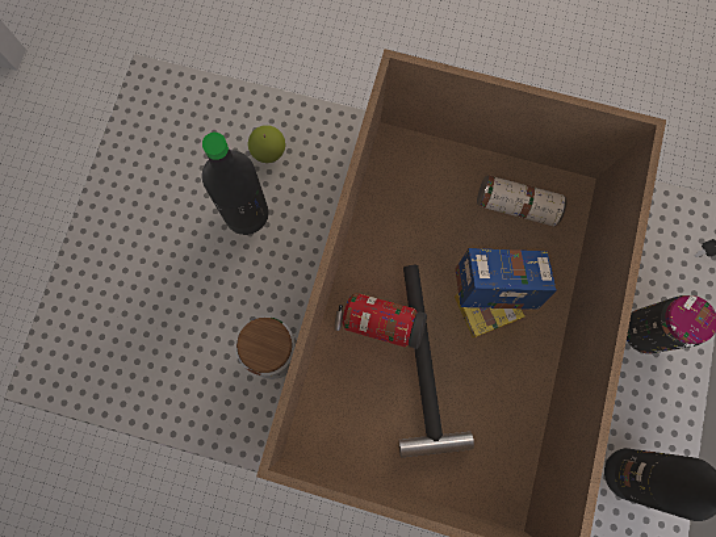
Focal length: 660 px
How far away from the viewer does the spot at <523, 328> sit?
1075 mm.
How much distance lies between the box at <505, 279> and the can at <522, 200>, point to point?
158 mm.
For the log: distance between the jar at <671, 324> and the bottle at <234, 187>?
630 mm.
